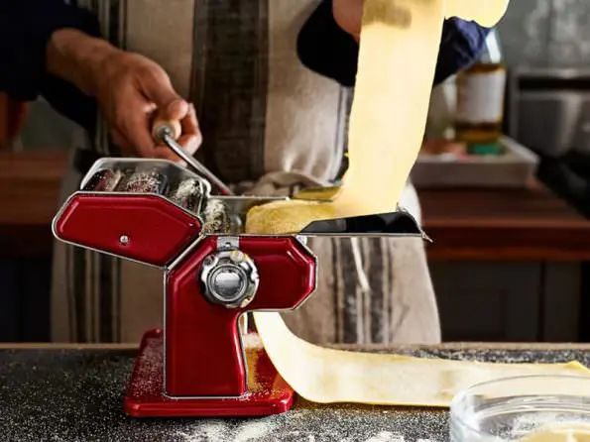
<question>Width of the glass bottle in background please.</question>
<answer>0.07 m</answer>
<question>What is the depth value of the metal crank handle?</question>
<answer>1.67 m</answer>
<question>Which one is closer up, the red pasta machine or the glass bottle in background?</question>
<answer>the red pasta machine</answer>
